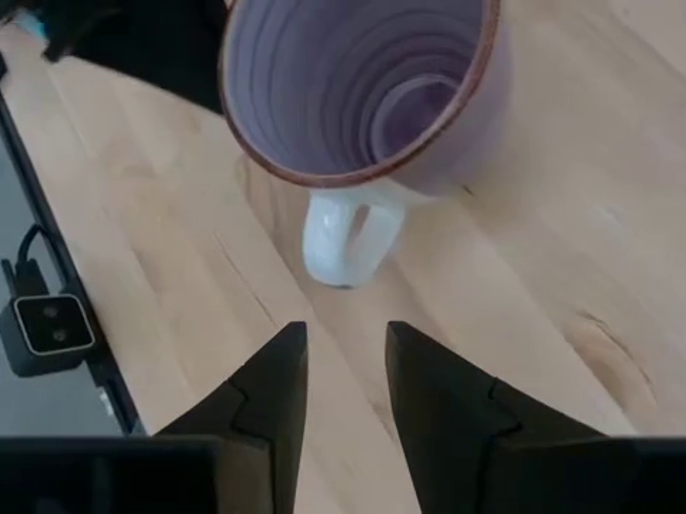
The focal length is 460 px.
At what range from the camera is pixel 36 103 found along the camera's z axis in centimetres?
35.9

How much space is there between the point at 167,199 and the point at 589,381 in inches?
9.82

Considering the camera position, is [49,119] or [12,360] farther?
[49,119]

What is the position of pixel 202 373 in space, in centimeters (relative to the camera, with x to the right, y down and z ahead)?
(-8.5, 7.0, 27.3)

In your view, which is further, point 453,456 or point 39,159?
point 39,159

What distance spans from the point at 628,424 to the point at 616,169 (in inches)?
3.96

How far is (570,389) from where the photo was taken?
196mm

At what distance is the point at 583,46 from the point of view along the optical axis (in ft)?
0.658

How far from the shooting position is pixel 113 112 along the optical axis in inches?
12.54

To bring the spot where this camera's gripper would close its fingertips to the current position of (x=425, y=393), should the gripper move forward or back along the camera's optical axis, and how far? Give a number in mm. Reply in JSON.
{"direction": "back", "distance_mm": 27}

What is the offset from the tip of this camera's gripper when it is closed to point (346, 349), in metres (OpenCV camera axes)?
(-0.001, 0.027, 0.127)

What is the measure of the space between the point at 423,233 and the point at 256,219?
0.096 metres

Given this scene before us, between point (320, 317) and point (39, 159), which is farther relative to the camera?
point (39, 159)

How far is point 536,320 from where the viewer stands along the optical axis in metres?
0.202

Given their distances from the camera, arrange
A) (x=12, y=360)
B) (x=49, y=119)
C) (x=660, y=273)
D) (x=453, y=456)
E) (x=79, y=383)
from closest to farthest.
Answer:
(x=453, y=456) → (x=660, y=273) → (x=12, y=360) → (x=79, y=383) → (x=49, y=119)

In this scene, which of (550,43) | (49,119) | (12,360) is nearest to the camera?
(550,43)

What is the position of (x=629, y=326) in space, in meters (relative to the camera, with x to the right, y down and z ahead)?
(0.112, 0.027, 0.189)

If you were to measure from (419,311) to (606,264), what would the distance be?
79 millimetres

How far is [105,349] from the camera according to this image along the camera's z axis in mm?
309

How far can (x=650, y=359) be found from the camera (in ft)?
0.609

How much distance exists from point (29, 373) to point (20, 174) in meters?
0.184

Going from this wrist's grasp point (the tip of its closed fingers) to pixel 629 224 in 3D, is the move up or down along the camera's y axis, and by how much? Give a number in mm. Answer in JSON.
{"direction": "up", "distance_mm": 32}

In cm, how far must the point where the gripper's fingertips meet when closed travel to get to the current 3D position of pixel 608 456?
7.0

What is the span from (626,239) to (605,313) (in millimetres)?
30

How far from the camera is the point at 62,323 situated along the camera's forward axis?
0.289 m

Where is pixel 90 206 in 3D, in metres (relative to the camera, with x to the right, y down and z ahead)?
(-0.182, -0.037, 0.323)

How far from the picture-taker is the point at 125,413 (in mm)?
297
